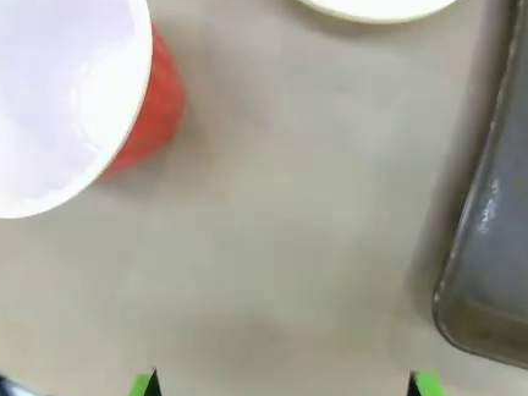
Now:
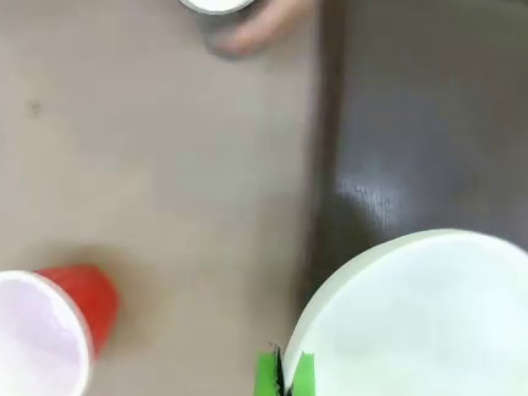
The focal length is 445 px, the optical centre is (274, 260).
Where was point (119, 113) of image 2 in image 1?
out of view
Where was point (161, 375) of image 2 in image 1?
[219, 238]
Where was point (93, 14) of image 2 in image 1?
out of view
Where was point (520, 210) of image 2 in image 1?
out of view
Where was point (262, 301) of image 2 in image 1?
[407, 149]
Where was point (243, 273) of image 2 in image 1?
[390, 100]
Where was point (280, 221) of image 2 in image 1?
[454, 45]
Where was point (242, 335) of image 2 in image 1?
[365, 196]
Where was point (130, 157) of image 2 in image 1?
out of view
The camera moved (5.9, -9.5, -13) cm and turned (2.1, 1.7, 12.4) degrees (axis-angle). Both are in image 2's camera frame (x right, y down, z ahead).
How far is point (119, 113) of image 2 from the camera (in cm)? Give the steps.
In image 1: out of view, so can't triangulate
Depth by eye ≈ 32.3 cm
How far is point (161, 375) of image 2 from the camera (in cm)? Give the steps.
In image 1: (219, 238)
Lens distortion: too large to triangulate
Depth by eye ≈ 36.5 cm
